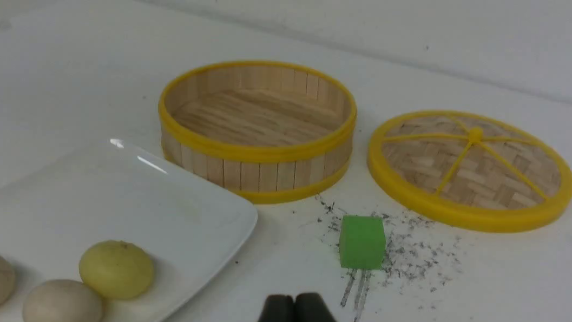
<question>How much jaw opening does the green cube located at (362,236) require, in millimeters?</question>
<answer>My estimate is 38mm.</answer>
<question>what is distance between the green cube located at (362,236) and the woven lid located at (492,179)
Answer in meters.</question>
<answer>0.18m or so.</answer>
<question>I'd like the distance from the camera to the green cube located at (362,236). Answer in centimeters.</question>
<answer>About 42cm from the camera.</answer>
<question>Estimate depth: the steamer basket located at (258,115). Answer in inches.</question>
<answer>It's roughly 24in from the lens.</answer>
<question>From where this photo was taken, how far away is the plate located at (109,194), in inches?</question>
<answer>It's about 20in away.</answer>
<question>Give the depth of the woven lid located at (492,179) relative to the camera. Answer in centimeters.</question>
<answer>I'd say 50cm.</answer>
